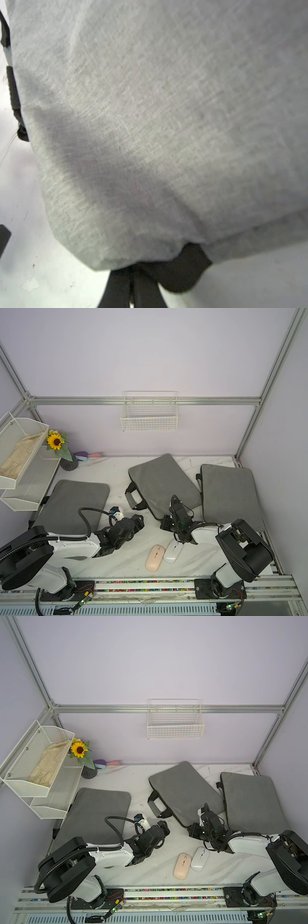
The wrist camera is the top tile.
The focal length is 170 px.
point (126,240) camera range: 75 mm
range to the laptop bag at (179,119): 79 mm
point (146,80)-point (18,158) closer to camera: Point (146,80)
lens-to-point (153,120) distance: 82 mm
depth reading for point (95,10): 96 mm
